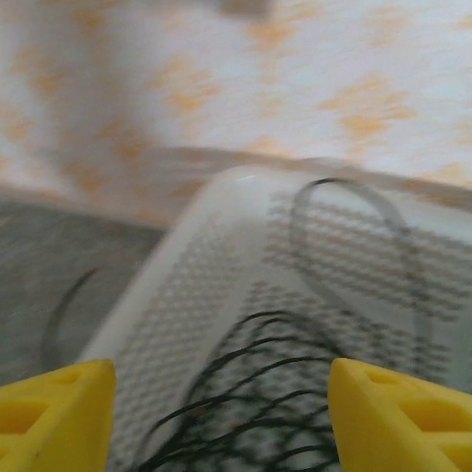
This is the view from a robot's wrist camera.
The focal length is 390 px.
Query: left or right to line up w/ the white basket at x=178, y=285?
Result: From what I can see, left.
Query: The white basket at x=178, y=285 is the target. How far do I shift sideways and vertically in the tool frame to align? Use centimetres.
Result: Go 3.2 centimeters left and 8.4 centimeters down.
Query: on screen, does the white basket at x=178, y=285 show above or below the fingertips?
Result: In the picture, the white basket at x=178, y=285 is above the fingertips.
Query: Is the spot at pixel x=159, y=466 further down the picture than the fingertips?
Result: Yes.
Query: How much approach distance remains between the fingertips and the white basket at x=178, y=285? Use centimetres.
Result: Estimated 16.6 centimeters.
